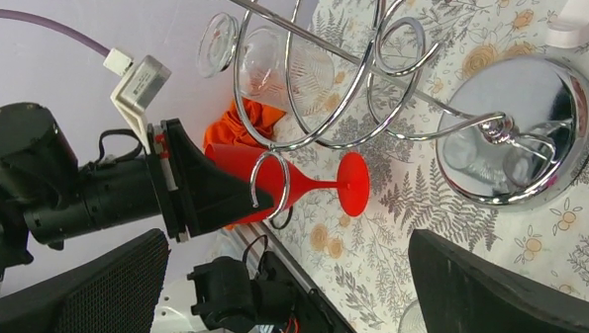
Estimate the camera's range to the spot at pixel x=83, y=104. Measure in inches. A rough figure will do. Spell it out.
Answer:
twenty-seven inches
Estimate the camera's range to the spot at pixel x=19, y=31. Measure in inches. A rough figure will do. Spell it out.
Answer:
twenty-four inches
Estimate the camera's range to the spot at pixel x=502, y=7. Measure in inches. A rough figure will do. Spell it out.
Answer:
eighteen inches
